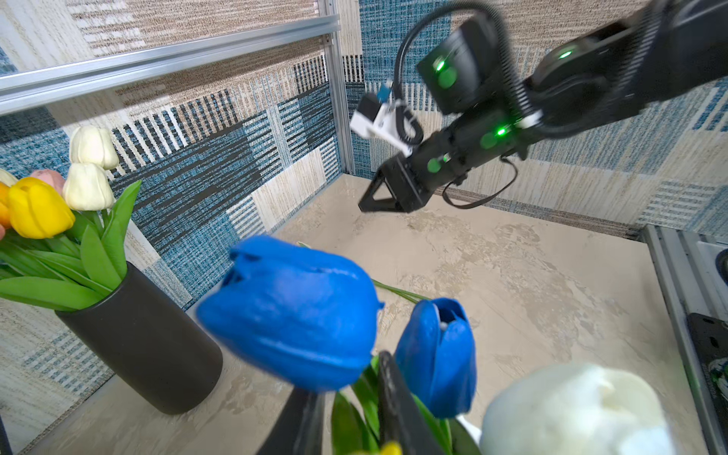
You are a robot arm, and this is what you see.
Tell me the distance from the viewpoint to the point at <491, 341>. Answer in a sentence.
The depth of the point at <491, 341> is 38.8 cm.

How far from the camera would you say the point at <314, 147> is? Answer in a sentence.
In camera coordinates, the point at <314, 147> has a depth of 73.6 cm.

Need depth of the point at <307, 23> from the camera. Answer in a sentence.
The point at <307, 23> lies at roughly 53.8 cm from the camera.

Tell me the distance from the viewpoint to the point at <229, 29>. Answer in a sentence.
In camera coordinates, the point at <229, 29> has a depth of 46.6 cm.

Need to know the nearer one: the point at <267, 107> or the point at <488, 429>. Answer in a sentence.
Of the point at <267, 107> and the point at <488, 429>, the one in front from the camera's view is the point at <488, 429>.

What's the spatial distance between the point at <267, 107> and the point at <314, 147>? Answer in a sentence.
Going straight from the point at <267, 107> to the point at <314, 147> covers 18.2 cm.

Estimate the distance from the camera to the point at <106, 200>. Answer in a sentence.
The distance between the lens and the point at <106, 200> is 24.4 cm.

